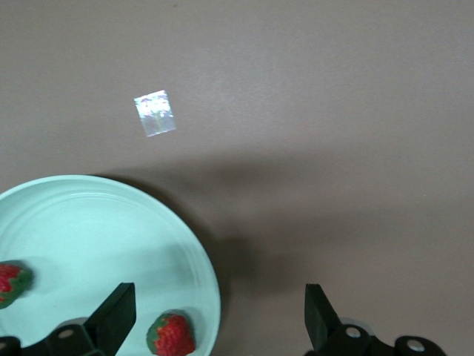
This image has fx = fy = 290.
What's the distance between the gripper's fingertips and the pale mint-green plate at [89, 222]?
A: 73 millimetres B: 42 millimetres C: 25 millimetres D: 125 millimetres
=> D
